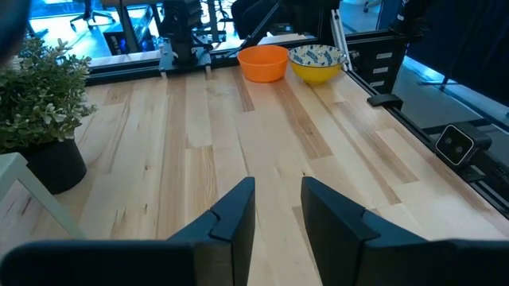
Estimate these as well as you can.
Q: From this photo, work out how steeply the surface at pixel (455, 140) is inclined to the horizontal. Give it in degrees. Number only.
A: 83
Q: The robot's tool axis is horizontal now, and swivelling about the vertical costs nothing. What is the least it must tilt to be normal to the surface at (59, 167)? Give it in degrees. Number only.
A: 14
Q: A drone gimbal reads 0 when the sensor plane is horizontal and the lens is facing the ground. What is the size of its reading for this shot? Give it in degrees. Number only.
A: 50
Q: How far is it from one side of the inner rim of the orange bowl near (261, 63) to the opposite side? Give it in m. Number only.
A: 0.106
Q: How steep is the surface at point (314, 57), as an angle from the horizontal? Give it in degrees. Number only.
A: 36
